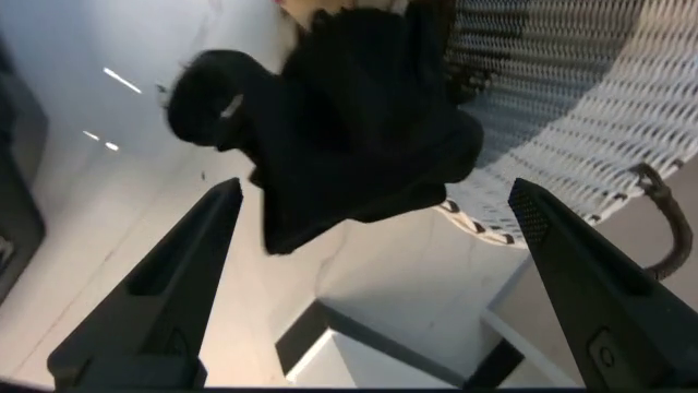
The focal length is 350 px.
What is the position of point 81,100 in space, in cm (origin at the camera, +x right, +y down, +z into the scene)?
(-38.6, -14.1, 50.3)

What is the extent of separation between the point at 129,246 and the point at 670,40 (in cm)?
84.3

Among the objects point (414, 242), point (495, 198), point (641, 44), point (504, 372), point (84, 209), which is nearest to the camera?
point (495, 198)

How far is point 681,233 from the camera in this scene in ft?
0.98

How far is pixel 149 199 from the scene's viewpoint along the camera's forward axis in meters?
0.60

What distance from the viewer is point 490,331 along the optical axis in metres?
1.20

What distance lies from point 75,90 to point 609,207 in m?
0.67

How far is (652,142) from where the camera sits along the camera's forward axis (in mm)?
359

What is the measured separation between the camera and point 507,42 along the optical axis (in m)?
0.57

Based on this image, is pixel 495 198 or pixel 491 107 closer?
pixel 495 198

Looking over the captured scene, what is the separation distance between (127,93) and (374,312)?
74.3cm

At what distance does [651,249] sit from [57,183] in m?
1.28

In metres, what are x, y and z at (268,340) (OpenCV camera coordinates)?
(-0.188, 0.335, 0.833)

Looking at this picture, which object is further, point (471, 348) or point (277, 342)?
point (471, 348)

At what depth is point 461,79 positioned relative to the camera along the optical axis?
609 mm

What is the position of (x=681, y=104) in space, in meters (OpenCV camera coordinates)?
(0.355, -0.101, 0.372)

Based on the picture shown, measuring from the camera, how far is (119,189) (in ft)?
1.89

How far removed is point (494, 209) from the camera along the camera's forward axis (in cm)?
32.5

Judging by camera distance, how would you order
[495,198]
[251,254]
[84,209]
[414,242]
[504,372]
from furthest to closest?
1. [504,372]
2. [414,242]
3. [251,254]
4. [84,209]
5. [495,198]

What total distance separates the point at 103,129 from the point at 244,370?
625mm

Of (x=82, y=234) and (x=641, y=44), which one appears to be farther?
(x=82, y=234)

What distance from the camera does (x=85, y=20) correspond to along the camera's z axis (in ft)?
1.53

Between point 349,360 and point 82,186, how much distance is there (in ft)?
1.92
